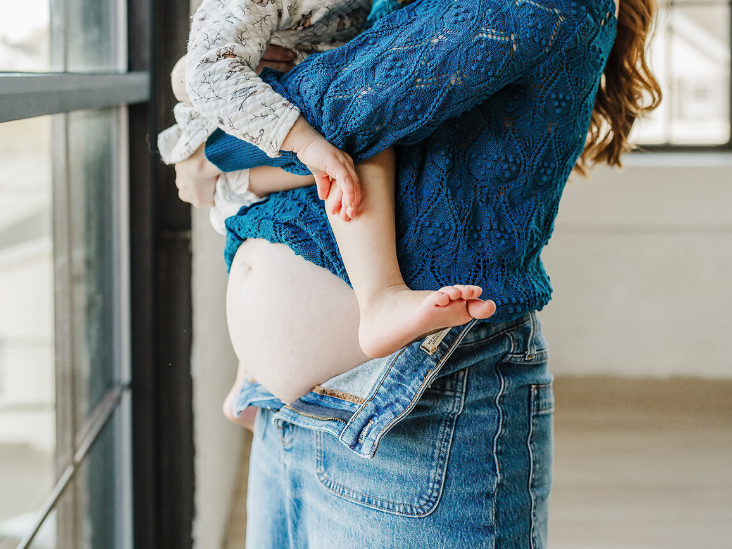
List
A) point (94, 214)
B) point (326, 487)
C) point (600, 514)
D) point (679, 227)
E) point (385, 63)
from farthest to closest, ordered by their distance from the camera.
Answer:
1. point (679, 227)
2. point (600, 514)
3. point (94, 214)
4. point (326, 487)
5. point (385, 63)

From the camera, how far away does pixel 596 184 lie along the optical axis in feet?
10.9

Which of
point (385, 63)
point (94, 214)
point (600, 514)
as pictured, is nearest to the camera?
point (385, 63)

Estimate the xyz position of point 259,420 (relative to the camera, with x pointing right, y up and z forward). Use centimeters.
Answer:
(-13, -18, 93)

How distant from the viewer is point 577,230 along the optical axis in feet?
11.1

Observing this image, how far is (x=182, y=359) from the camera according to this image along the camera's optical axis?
4.95 feet

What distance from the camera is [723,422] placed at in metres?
3.10

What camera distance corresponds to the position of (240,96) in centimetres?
71

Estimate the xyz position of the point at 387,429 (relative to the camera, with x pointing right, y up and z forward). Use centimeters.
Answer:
(2, -15, 71)

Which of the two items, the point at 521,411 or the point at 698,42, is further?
the point at 698,42

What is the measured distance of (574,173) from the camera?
10.7 feet

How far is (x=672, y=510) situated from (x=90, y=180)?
2092 mm

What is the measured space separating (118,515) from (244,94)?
1074 millimetres

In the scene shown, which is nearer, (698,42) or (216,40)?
(216,40)

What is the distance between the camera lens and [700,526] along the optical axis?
2.35 meters

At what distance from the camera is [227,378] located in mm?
2371

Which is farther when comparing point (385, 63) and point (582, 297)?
point (582, 297)

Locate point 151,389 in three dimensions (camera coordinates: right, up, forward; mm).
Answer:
(-421, -226, 1466)

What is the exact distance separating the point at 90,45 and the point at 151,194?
11.2 inches

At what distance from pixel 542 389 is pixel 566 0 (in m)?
0.40

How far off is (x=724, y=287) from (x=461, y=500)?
9.95 ft

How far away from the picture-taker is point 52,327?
116 centimetres

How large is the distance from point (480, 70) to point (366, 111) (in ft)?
0.34
